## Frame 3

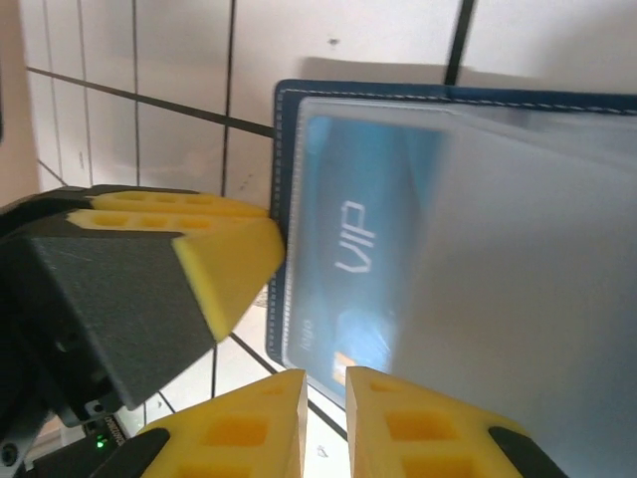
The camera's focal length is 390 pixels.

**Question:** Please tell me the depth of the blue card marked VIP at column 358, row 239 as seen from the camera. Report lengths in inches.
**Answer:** 4.3 inches

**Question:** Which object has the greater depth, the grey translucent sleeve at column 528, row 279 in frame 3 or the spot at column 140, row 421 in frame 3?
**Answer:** the spot at column 140, row 421 in frame 3

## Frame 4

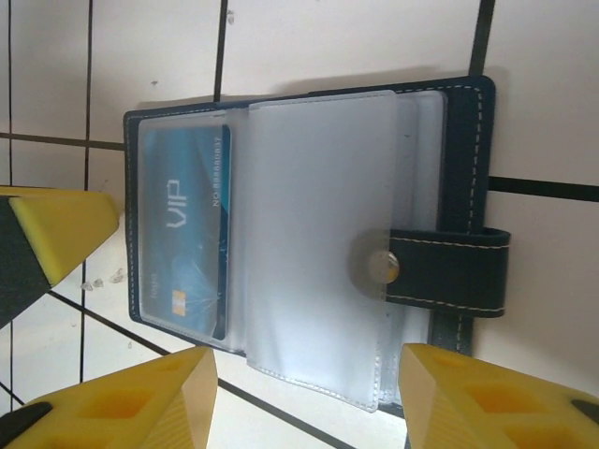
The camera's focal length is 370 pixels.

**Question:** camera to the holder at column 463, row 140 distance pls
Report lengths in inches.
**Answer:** 4.0 inches

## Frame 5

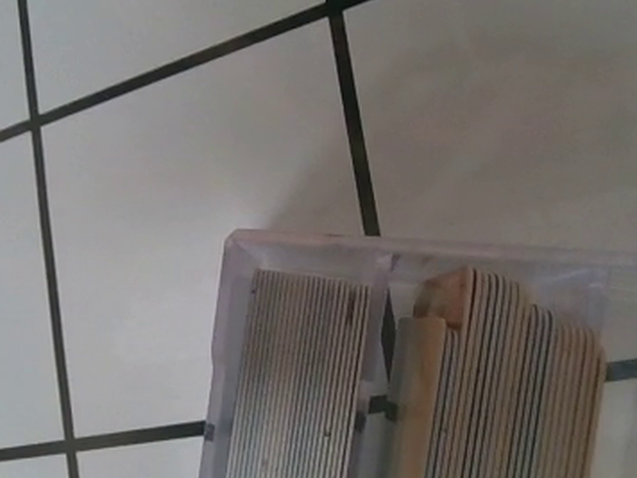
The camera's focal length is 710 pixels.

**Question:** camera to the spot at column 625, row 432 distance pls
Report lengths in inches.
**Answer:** 5.8 inches

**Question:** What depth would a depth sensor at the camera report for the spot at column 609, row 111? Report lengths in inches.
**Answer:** 6.2 inches

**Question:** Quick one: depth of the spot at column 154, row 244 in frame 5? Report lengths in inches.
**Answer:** 7.7 inches

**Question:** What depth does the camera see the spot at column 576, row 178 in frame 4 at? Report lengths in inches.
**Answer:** 3.7 inches

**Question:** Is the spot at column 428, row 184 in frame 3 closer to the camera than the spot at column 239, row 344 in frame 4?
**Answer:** yes

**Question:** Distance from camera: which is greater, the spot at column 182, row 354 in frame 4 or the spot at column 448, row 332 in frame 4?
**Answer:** the spot at column 448, row 332 in frame 4

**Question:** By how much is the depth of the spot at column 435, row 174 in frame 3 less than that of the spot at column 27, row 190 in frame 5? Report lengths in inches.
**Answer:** 4.9 inches

